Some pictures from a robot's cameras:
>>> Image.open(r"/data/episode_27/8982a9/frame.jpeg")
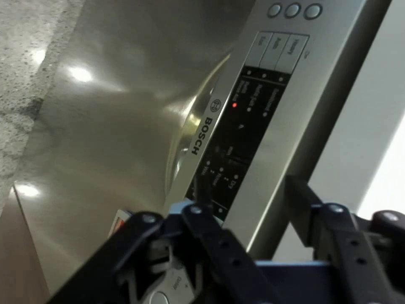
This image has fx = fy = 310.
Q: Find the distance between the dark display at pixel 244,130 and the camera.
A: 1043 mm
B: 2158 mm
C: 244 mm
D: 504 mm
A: C
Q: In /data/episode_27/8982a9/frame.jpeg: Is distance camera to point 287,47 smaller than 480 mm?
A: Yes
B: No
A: A
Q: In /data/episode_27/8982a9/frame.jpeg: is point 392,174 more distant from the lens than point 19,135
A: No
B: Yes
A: A
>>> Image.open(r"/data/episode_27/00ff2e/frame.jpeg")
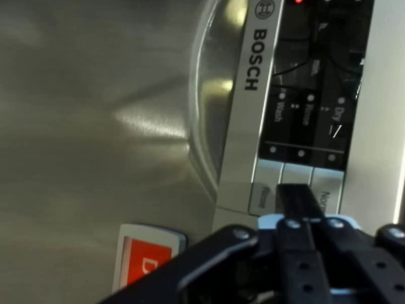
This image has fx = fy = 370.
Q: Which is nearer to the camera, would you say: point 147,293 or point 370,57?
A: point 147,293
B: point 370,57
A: A
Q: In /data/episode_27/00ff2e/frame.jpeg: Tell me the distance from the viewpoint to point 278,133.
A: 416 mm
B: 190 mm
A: B
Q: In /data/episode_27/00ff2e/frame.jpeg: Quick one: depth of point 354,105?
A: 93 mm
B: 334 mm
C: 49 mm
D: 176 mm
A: D
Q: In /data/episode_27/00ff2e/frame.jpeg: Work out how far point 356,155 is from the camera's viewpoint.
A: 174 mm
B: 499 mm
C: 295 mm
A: A
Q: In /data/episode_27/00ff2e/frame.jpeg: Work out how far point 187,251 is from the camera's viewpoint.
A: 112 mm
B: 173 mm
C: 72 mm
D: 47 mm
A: A
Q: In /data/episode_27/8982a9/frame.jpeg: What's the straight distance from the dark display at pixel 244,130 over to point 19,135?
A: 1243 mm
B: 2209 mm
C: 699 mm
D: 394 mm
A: C
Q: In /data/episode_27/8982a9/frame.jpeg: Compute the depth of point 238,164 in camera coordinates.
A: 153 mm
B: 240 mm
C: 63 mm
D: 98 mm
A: B
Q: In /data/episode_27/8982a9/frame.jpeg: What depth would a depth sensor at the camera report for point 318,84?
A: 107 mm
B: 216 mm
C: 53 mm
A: B
